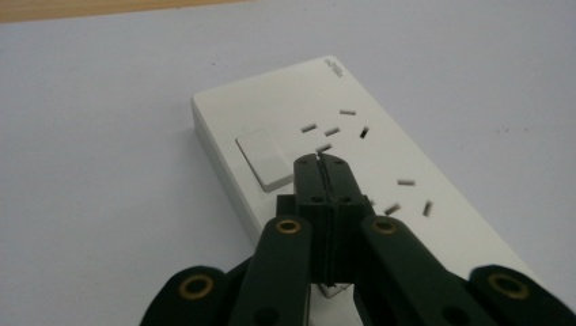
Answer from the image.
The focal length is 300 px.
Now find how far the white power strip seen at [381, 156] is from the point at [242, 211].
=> 6.6 centimetres
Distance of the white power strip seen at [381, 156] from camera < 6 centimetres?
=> no
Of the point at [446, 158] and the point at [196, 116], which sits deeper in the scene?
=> the point at [446, 158]
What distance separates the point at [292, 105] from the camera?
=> 14.4 centimetres
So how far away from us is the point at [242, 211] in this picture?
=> 12.3 centimetres
